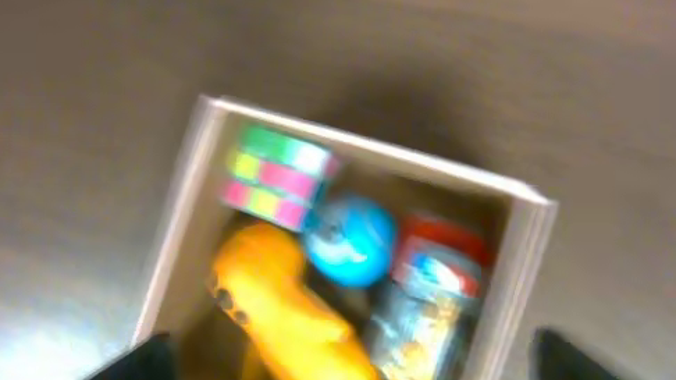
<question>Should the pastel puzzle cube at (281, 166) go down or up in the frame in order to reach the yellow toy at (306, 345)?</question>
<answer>Down</answer>
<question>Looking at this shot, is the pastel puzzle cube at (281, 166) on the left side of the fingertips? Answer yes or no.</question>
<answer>Yes</answer>
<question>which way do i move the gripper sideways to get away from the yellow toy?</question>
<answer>Right</answer>
